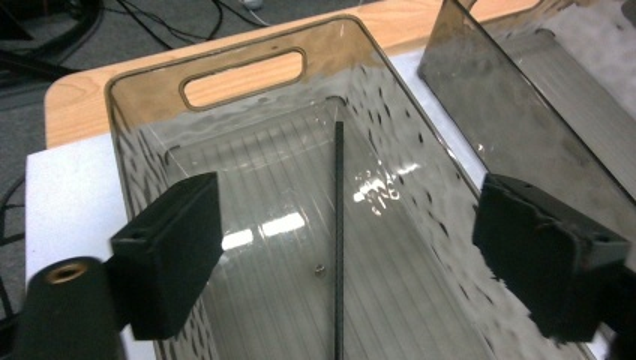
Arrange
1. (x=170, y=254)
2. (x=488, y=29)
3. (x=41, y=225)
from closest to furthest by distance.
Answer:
1. (x=170, y=254)
2. (x=41, y=225)
3. (x=488, y=29)

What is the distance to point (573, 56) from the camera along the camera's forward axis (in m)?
0.301

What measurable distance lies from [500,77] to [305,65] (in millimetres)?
128

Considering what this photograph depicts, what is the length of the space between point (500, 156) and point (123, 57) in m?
1.250

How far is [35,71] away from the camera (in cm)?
97.9

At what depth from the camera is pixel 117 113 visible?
0.583 feet

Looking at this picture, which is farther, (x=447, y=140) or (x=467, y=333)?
(x=447, y=140)

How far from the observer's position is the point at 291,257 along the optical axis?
0.212 metres

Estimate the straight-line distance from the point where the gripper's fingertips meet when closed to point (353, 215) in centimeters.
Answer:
11.5

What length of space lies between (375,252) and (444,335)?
0.207ft

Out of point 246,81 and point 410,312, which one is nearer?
point 410,312

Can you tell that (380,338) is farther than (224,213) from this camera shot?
No

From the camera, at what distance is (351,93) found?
251 millimetres

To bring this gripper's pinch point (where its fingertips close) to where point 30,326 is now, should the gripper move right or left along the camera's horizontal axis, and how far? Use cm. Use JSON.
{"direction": "left", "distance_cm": 5.3}

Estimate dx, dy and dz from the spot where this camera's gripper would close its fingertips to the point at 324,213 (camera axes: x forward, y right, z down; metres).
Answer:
(0.113, -0.005, 0.016)

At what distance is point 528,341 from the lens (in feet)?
0.516

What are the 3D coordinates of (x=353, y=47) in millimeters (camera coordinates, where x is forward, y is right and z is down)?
(220, 24, -90)

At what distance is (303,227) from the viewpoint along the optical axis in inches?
8.71

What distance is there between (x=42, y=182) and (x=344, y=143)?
22.1 centimetres

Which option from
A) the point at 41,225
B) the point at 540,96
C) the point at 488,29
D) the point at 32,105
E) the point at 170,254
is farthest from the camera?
the point at 32,105

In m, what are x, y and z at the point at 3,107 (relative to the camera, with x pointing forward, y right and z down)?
(1.001, -0.972, -0.227)

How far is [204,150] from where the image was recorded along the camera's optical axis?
0.805 ft

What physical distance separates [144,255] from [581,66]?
380 millimetres

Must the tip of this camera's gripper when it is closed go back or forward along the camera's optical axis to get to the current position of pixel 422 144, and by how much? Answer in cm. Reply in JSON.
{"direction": "forward", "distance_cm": 7.1}

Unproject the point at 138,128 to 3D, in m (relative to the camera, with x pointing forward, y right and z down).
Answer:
(0.205, -0.114, -0.033)

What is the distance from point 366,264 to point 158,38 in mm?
1244

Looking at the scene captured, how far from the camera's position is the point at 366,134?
0.817ft
